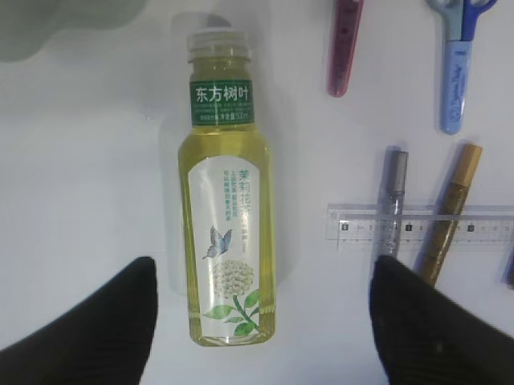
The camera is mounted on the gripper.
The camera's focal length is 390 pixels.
Input: After a horizontal flip of the picture, would the silver pen @ (x=389, y=226) sit further to the left or right than the bottle @ (x=223, y=156)?
1. right 2. left
Output: 2
Input: Would it be wrong to deny that the bottle @ (x=223, y=156) is to the right of the scissors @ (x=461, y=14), from the camera's perspective?
1. yes 2. no
Output: 2
Input: In a coordinate system for this image where y increases upward, would the scissors get a higher y value than the gold pen @ (x=454, y=200)?
1. yes 2. no
Output: 1
